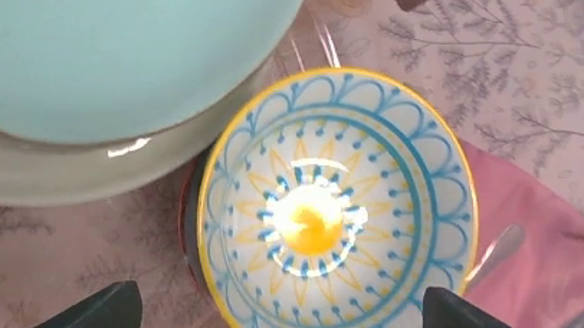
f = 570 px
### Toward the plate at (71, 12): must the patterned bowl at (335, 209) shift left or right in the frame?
Left.

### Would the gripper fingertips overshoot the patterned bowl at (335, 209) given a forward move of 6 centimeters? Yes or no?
No.

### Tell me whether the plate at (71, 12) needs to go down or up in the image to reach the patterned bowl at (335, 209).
Down.

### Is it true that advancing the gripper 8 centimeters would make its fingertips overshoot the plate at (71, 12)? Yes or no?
No.

